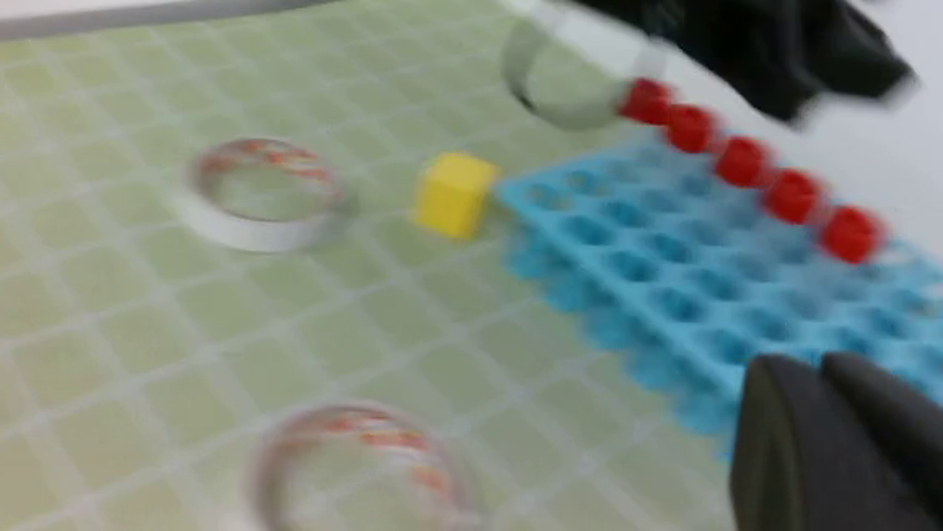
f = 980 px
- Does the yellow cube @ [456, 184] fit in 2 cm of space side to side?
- Nope.
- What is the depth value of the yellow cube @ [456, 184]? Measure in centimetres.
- Maybe 58.7 cm.
